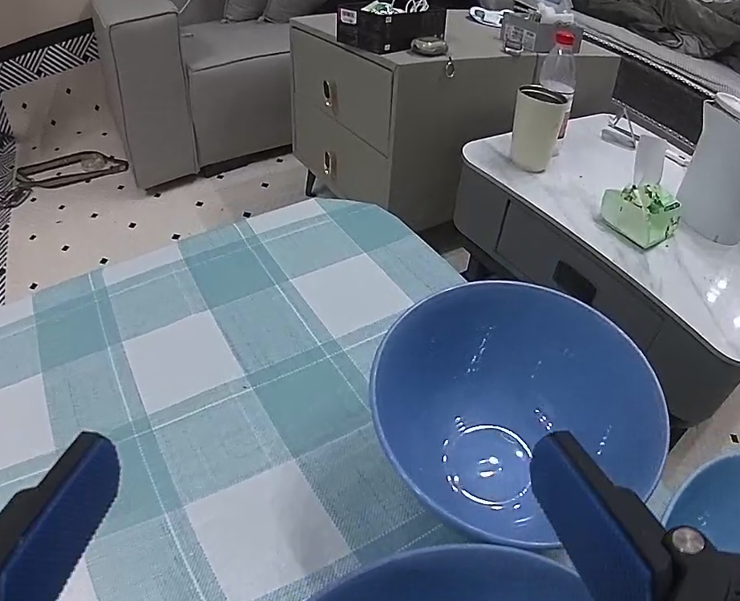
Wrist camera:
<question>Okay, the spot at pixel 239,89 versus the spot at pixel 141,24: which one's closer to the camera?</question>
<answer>spot at pixel 141,24</answer>
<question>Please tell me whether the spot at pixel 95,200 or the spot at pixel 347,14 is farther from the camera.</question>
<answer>spot at pixel 95,200</answer>
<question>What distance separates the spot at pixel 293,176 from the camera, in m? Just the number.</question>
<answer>1.388</answer>
